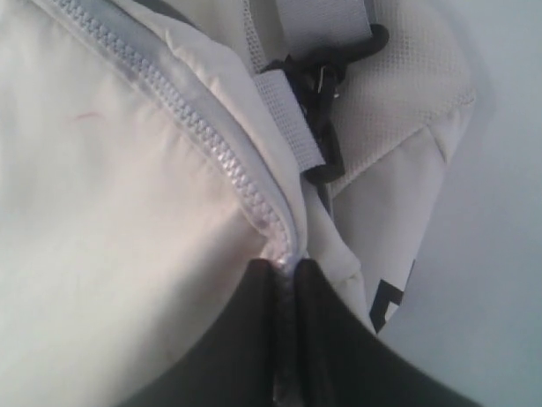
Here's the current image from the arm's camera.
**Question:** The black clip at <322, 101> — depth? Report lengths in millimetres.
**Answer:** The distance from the camera to the black clip at <322, 101> is 164 millimetres.

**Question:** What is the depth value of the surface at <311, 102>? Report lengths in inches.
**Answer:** From the viewpoint of this photo, the surface at <311, 102> is 6.4 inches away.

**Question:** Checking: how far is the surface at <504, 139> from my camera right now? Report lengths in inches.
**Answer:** From where the picture was taken, the surface at <504, 139> is about 6.5 inches away.

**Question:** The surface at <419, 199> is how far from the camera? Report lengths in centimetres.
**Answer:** From the viewpoint of this photo, the surface at <419, 199> is 17.4 centimetres away.

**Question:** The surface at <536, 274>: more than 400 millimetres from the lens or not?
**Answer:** no

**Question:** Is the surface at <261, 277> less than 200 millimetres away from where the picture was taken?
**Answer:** yes

